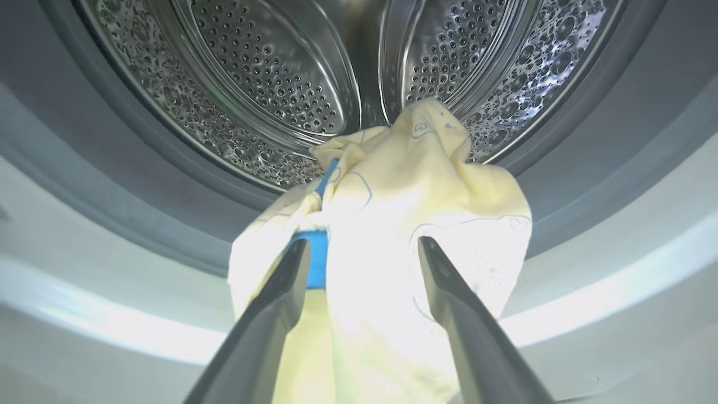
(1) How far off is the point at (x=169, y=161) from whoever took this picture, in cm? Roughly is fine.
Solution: Roughly 15 centimeters.
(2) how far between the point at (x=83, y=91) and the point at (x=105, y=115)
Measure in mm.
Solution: Roughly 12 millimeters.
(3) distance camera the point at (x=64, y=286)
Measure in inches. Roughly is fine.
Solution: Roughly 6 inches.
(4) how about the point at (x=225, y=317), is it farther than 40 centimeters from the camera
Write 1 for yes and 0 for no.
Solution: 0
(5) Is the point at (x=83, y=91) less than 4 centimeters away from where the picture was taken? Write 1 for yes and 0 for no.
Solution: 0
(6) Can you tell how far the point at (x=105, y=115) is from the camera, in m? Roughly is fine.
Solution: Roughly 0.12 meters.
